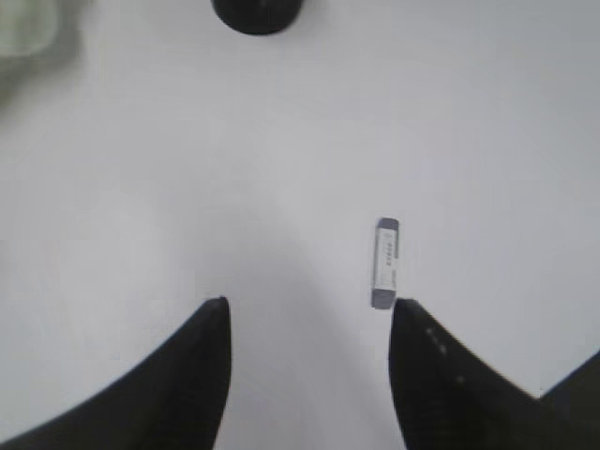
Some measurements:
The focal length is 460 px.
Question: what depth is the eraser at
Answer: 317 mm.

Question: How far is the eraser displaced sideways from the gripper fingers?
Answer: 55 mm to the right.

